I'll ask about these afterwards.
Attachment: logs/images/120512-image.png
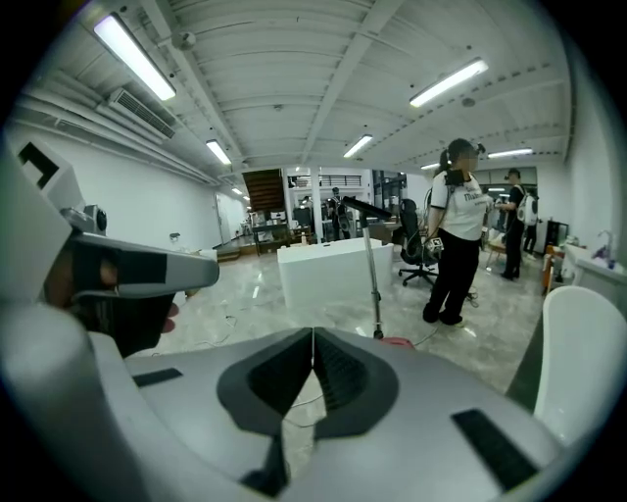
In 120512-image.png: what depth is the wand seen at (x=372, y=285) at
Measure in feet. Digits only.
2.4

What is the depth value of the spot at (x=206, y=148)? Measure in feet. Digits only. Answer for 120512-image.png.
8.2

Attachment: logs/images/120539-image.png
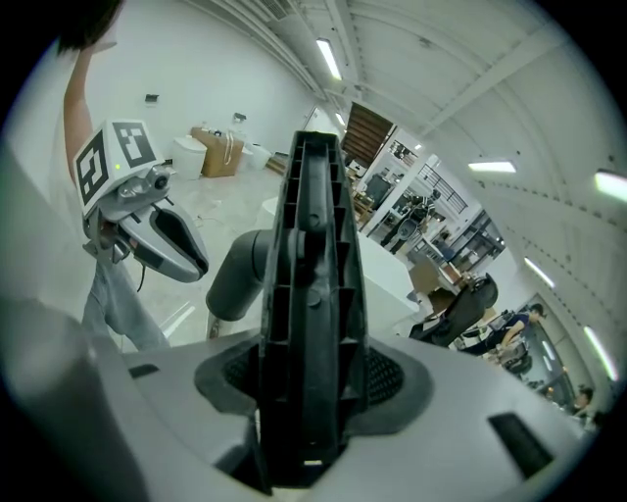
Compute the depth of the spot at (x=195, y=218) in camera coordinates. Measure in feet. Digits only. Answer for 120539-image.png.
4.2

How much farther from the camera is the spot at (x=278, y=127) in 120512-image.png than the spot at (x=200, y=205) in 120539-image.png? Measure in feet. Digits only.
3.1

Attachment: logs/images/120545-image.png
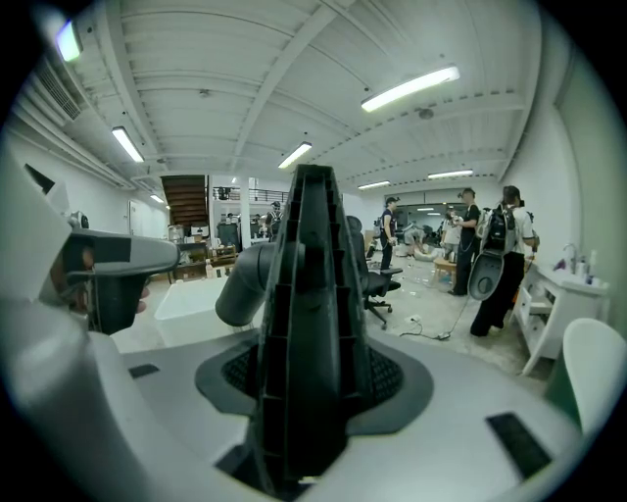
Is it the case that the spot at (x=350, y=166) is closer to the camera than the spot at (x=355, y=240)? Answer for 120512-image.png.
No

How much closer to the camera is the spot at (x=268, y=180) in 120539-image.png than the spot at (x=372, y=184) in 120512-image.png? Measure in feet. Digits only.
7.0

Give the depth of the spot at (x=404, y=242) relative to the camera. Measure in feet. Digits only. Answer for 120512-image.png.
6.0

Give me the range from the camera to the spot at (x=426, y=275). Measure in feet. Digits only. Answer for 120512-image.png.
5.9

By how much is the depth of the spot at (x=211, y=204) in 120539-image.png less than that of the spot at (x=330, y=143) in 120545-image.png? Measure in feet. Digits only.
4.0

